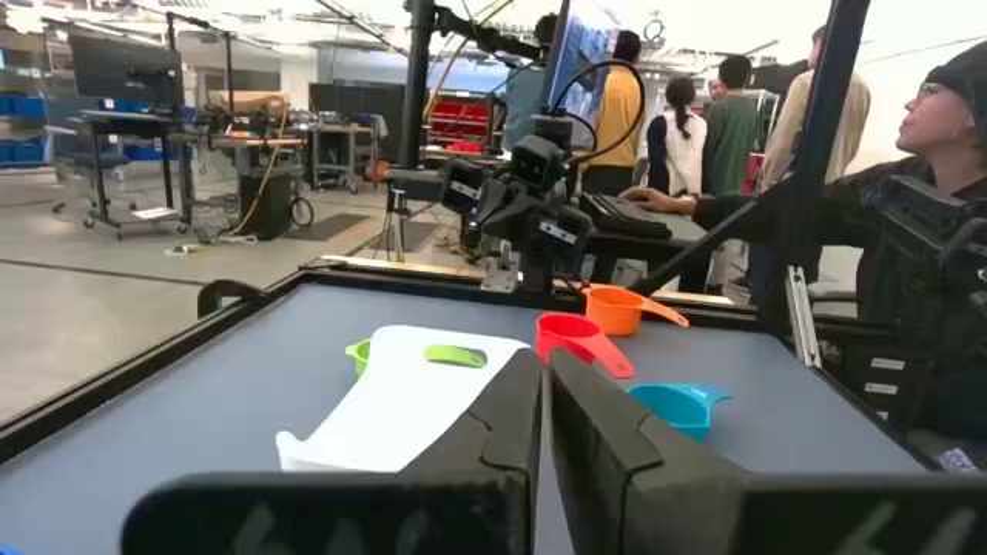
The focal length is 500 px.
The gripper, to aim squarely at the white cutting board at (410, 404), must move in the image down.
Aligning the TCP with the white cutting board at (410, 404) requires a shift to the left.
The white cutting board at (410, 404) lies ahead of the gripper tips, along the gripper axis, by 10.4 inches.
